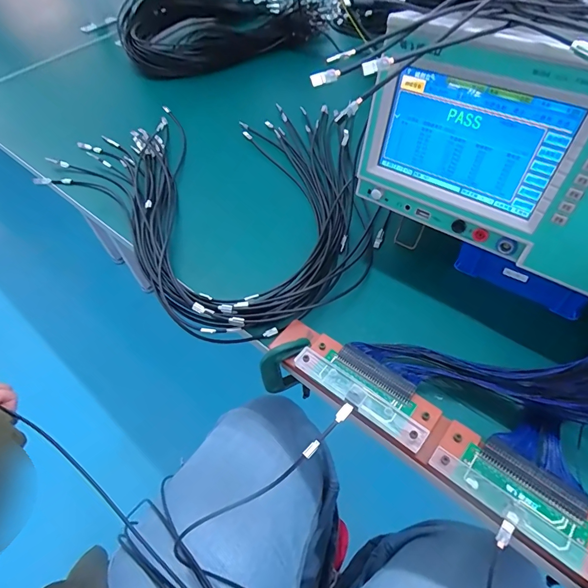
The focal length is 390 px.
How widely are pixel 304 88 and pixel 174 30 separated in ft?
1.19

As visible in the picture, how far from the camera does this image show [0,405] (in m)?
0.46

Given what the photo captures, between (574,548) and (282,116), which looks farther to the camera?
(282,116)

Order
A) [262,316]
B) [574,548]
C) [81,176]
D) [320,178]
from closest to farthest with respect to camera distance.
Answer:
[574,548]
[262,316]
[320,178]
[81,176]

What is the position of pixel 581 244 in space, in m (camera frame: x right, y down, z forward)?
(0.240, -0.041, 0.324)

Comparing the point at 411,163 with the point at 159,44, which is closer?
the point at 411,163

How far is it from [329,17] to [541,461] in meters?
0.98

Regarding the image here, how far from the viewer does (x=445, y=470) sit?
330 mm

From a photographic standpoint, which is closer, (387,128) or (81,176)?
(387,128)

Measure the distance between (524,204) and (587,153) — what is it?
60 millimetres

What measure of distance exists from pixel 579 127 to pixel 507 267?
17.6cm

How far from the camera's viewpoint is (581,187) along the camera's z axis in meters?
0.30

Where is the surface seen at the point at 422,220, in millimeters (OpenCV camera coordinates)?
(135, -78, 410)

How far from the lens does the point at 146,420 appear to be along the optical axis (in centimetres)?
215.8

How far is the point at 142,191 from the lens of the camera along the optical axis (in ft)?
1.93

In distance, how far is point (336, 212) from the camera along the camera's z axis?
1.764ft

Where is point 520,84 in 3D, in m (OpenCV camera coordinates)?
(0.177, -0.163, 0.303)

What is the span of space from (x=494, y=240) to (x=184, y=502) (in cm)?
43.8

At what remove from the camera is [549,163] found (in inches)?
12.47

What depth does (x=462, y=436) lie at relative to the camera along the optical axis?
343mm

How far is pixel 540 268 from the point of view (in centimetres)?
35.3

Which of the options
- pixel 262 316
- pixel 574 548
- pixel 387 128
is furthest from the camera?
pixel 262 316

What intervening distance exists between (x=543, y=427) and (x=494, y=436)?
0.156 ft
